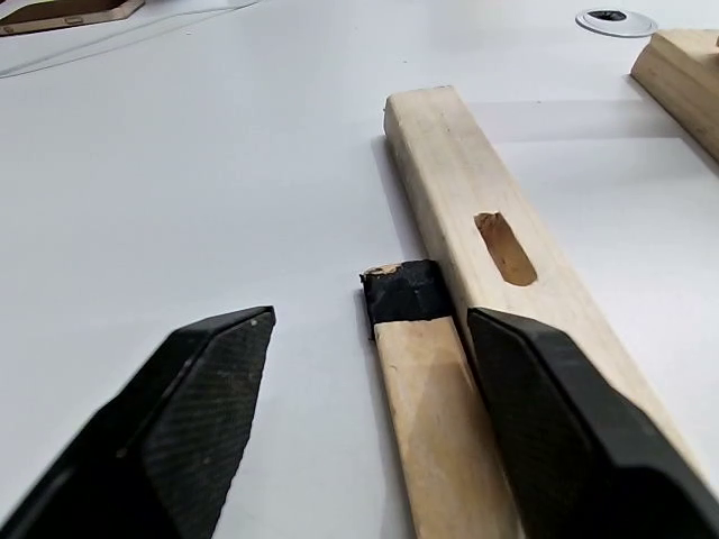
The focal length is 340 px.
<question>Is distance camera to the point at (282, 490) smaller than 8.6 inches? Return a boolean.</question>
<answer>True</answer>
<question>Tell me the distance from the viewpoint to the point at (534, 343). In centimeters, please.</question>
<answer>6.5 centimeters.</answer>
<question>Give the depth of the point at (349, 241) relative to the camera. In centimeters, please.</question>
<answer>13.9 centimeters.</answer>
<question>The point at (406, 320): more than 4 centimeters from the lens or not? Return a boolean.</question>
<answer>True</answer>
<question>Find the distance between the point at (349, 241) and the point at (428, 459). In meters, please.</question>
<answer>0.086 meters.</answer>
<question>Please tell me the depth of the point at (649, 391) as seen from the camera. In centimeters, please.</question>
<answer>8.2 centimeters.</answer>
